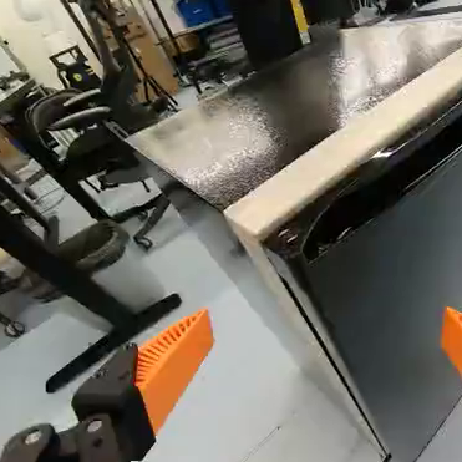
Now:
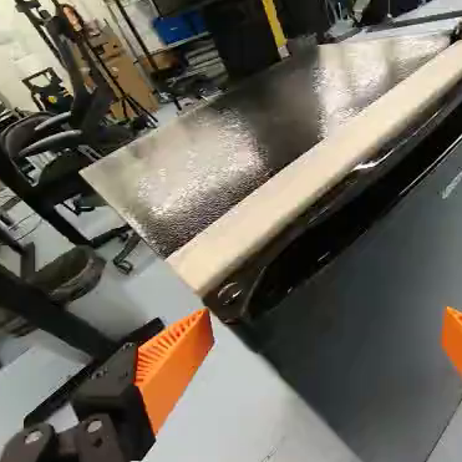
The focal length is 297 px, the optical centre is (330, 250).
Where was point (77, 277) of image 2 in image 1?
[103, 248]
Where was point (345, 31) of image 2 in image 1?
[369, 19]
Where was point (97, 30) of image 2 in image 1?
[122, 10]
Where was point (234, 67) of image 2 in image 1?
[255, 53]
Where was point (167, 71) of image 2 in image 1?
[189, 54]
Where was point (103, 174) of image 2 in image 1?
[149, 141]
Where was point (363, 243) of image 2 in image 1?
[401, 206]
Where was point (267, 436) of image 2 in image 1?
[277, 409]
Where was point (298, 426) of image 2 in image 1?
[307, 402]
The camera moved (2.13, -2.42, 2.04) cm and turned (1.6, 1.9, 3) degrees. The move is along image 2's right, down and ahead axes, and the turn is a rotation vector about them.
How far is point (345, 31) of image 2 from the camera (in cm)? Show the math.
Same point in image 1: (369, 19)
Lens distortion: small
With the camera's turn undone = (369, 19) rotated by (-1.6, -1.9, -3) degrees = (347, 31)
Disparity in x = 347 − 345 = 2 px, too small to triangulate
Depth by eye ≈ 469.1 cm
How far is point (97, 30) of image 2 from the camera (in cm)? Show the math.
Same point in image 1: (122, 10)
Lens distortion: too large to triangulate
Depth by eye ≈ 347.5 cm
